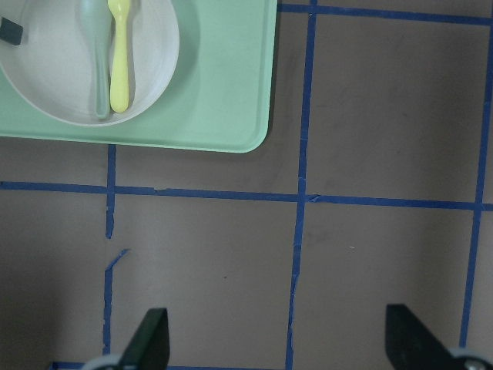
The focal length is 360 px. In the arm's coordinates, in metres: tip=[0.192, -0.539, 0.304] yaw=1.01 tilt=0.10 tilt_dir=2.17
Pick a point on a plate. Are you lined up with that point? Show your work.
Plate: pixel (48, 68)
Where the gripper would land: (250, 227)
Offset right in the picture ≈ -0.244 m
Offset up in the picture ≈ 0.204 m
Picture right, in the arm's axes = (cos(yaw), sin(yaw)) = (cos(1.01), sin(1.01)) = (0.532, 0.847)
Picture up, in the arm's axes = (-sin(yaw), cos(yaw)) = (-0.847, 0.532)
Move = offset right * picture right + offset up * picture up = -0.244 * (0.532, 0.847) + 0.204 * (-0.847, 0.532) = (-0.303, -0.098) m
New position = tip + move = (0.192, -0.539) + (-0.303, -0.098) = (-0.111, -0.637) m
Distance to move = sqrt((-0.303)^2 + (-0.098)^2) = 0.318 m
Lined up (within 0.02 m)? 0.318 >= 0.02, so no
